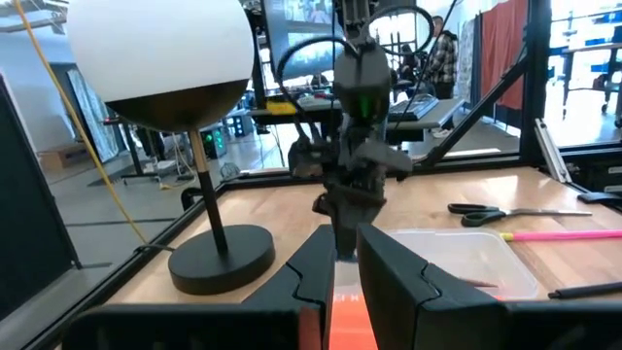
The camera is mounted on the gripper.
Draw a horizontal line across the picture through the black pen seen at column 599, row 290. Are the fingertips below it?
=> No.
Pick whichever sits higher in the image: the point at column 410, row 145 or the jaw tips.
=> The point at column 410, row 145.
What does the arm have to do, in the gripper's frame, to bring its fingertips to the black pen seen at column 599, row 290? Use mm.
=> 288 mm to the right, then 166 mm down, then 171 mm forward.
